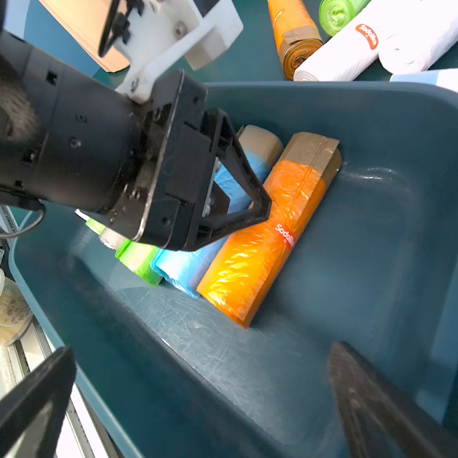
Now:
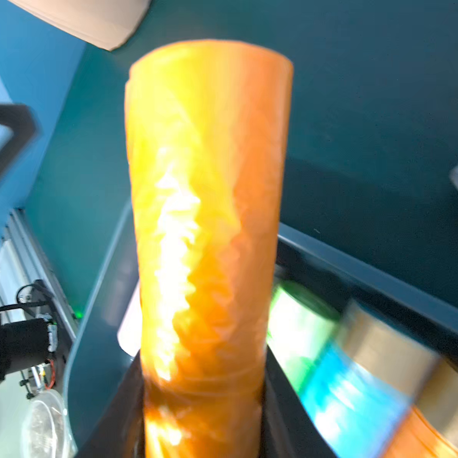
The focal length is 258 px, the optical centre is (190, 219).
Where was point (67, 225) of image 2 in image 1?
hidden
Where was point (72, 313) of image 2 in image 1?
hidden
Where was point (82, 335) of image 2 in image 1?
hidden
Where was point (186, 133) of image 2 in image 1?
out of view
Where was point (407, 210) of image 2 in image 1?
hidden
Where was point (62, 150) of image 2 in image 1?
hidden
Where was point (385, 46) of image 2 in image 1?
[267, 56]
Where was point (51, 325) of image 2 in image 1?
out of view
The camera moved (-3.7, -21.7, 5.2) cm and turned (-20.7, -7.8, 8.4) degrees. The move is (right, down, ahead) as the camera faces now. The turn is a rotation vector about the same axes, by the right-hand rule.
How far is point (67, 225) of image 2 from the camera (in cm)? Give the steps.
Match in image 1: hidden, so can't triangulate
Depth by eye: about 43.1 cm
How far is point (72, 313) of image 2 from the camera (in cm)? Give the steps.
Match in image 1: hidden, so can't triangulate
Depth by eye: about 39.3 cm
